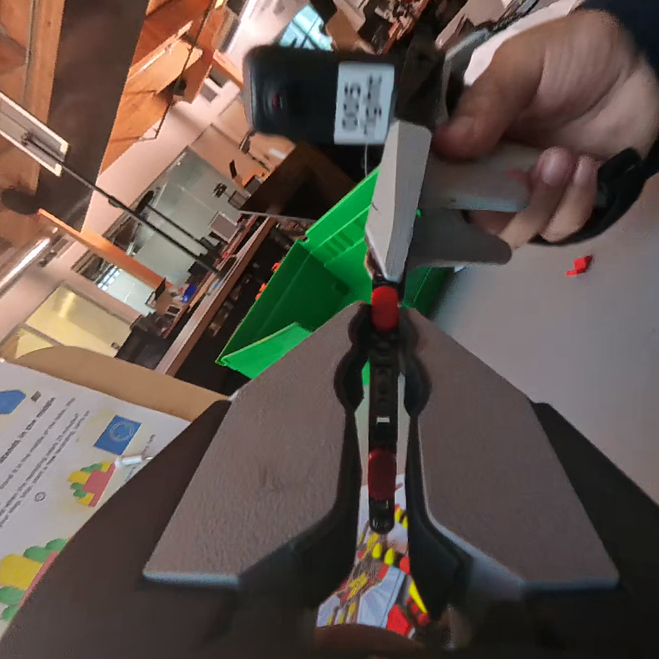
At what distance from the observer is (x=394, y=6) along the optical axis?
3.882 metres

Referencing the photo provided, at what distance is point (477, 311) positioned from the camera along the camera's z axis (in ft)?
1.192

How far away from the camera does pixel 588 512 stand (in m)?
0.067

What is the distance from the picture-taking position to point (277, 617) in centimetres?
6.0

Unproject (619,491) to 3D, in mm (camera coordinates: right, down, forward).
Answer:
(47, 26, 70)

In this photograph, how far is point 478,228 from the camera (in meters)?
0.209

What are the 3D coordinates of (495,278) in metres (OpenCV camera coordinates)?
(0.136, -0.039, 0.370)

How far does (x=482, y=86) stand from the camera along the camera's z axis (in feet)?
0.653

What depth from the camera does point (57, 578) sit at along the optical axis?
6.7 cm

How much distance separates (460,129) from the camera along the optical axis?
0.618ft

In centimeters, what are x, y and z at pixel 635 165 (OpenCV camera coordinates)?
(14.7, -7.7, 21.5)

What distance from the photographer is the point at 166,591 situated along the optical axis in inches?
2.53
